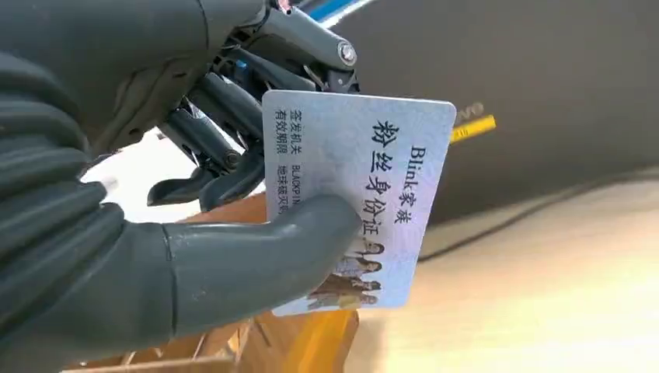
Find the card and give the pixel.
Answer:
(358, 199)

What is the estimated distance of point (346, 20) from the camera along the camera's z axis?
25.5 cm
